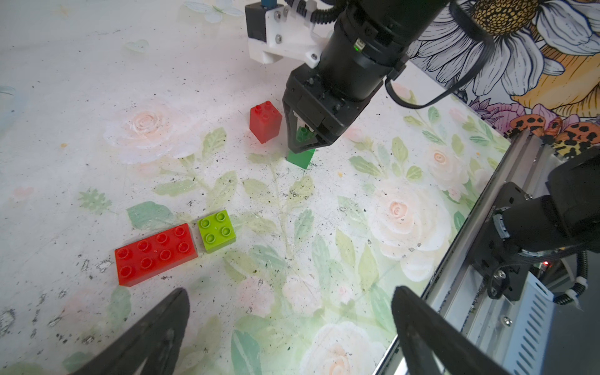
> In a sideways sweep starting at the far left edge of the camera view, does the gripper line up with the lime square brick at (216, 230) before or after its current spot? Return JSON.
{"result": "before"}
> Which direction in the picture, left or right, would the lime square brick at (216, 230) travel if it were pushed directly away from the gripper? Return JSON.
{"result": "left"}
